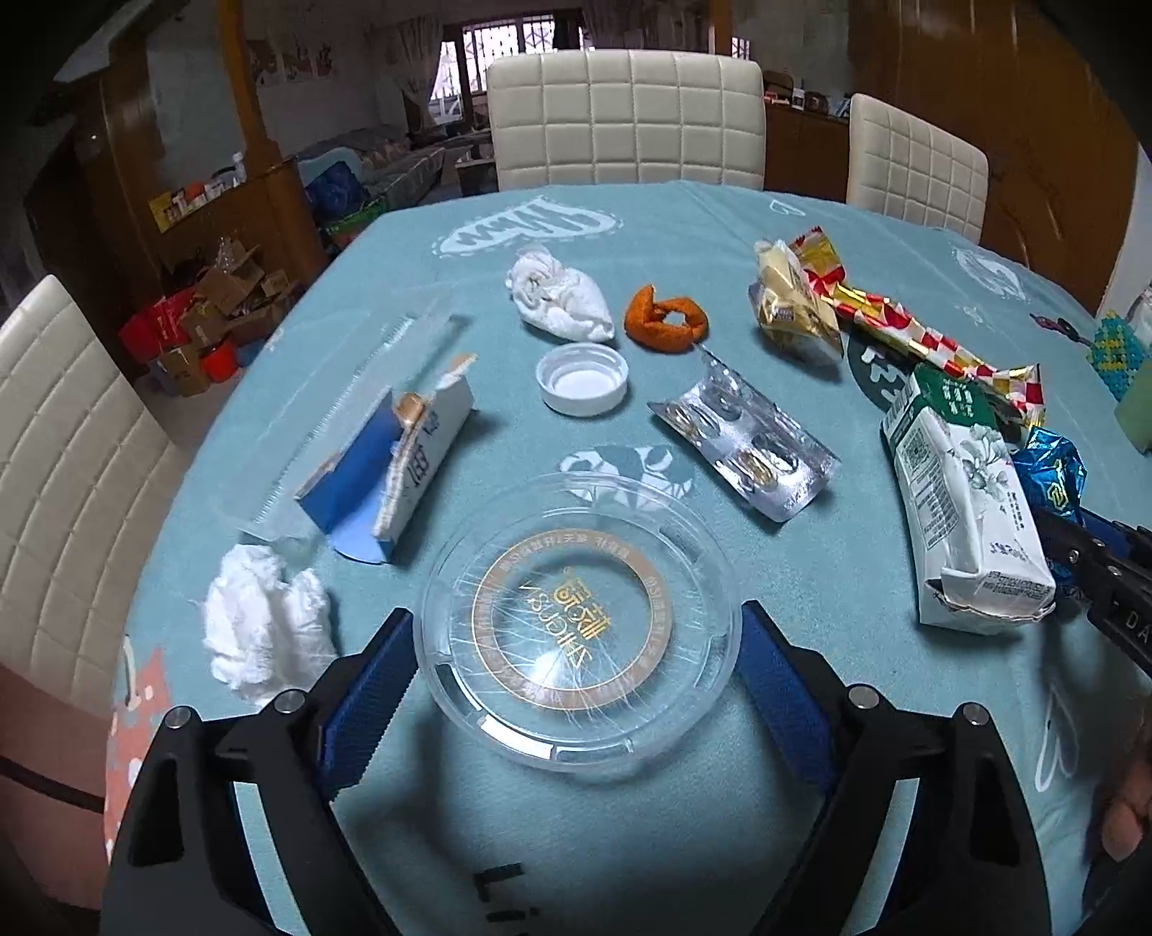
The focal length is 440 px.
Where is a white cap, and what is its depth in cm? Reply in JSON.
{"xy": [582, 378], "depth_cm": 19.7}
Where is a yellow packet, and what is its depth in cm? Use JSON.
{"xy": [792, 302], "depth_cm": 18.8}
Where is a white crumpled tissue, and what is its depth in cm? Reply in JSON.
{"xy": [262, 629], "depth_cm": 9.9}
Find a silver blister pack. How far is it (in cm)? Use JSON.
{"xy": [744, 440], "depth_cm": 16.4}
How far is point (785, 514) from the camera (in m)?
0.151
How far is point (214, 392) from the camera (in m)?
1.650
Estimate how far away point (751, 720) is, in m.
0.111
